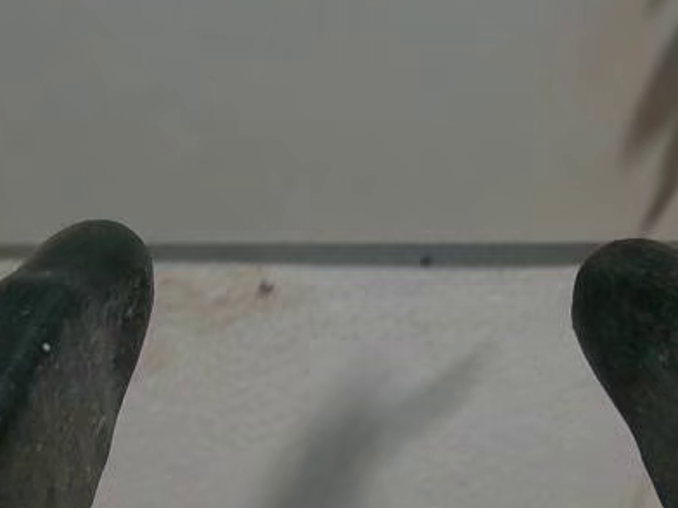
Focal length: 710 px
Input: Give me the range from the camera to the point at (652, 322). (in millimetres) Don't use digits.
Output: Eighty-six millimetres.
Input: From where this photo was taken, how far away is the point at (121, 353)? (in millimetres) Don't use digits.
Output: Ninety-two millimetres.
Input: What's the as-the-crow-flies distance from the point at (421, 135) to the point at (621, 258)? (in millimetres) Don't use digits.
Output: One hundred seventeen millimetres.
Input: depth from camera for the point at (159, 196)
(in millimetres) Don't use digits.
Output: Two hundred one millimetres.
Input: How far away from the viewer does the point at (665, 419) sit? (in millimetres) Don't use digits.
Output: Eighty-five millimetres.
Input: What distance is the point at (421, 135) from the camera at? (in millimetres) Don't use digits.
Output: Two hundred six millimetres.
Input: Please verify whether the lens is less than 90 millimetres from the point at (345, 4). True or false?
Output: False.
